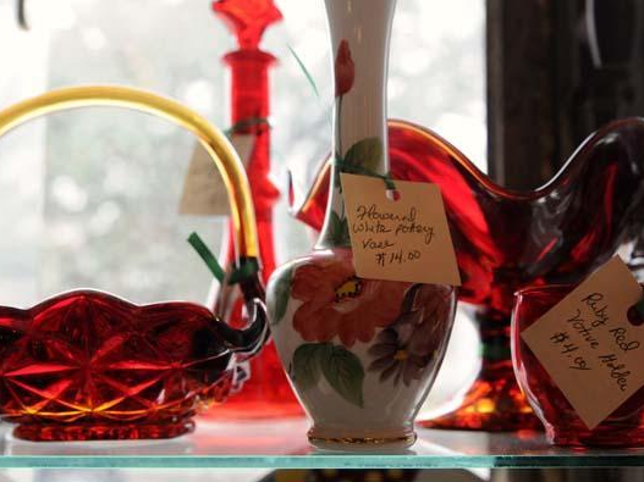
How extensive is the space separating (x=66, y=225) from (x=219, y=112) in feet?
0.70

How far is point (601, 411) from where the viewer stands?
0.55m

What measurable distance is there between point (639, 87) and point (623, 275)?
0.38m

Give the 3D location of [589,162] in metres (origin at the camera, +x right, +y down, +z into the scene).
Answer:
(0.20, -0.06, 0.71)

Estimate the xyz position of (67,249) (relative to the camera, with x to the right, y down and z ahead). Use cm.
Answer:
(-28, 1, 109)

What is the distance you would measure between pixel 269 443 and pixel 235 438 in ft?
0.14

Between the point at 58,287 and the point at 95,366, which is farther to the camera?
the point at 58,287

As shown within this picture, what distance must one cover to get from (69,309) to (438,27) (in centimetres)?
59

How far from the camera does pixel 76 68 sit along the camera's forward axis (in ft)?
3.58

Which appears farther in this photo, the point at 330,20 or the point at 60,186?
the point at 60,186

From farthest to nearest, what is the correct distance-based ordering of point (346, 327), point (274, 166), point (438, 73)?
point (438, 73), point (274, 166), point (346, 327)

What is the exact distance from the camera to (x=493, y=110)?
3.04 feet

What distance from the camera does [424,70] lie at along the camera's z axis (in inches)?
41.6

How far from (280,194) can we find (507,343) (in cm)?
23

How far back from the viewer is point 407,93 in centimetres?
105

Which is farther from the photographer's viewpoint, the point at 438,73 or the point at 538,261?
the point at 438,73

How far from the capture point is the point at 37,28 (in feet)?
3.53

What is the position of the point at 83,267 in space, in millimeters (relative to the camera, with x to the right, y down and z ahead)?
(-264, 30, 1090)

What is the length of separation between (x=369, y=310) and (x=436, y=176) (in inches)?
7.3

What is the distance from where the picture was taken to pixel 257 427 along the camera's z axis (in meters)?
0.71

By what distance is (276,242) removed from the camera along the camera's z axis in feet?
2.76

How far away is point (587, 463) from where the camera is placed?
53 centimetres

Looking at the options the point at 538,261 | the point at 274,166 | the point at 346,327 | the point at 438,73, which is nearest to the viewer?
the point at 346,327
